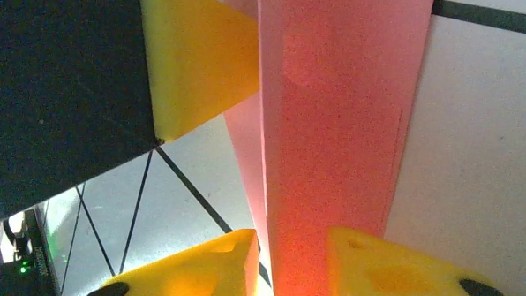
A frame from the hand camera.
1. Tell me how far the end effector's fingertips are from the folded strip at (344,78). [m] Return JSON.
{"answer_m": 0.050}
